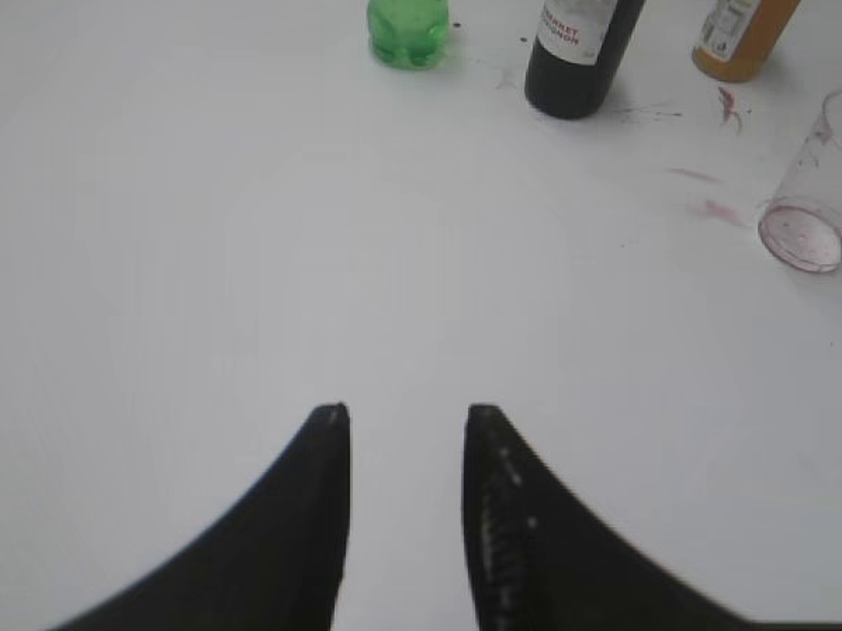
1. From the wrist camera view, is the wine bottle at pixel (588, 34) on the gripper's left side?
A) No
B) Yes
A) No
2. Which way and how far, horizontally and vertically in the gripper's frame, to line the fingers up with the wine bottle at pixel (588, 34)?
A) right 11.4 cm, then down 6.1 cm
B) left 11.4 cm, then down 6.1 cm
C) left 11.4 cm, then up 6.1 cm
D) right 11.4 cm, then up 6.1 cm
D) right 11.4 cm, then up 6.1 cm
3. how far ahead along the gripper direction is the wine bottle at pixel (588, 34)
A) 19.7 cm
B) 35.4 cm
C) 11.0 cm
B) 35.4 cm
